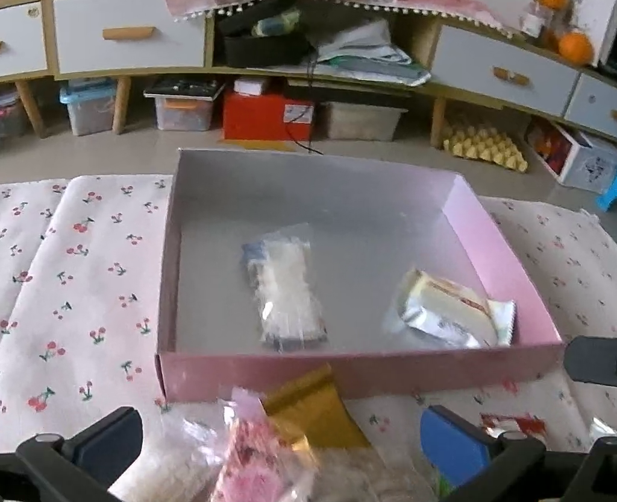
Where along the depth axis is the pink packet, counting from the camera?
Seen from the camera, the pink packet lies at a depth of 17.9 cm.
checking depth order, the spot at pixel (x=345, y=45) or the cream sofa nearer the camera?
I'd need a view that shows the cream sofa, and this one doesn't.
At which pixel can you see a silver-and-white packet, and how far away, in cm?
(x=451, y=310), 29.7 cm
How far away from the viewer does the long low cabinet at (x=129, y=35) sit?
Measured from the camera, the long low cabinet at (x=129, y=35) is 88.7 cm away.
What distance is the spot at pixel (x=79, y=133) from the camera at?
From where the picture was taken, the spot at pixel (x=79, y=133) is about 106.4 cm away.
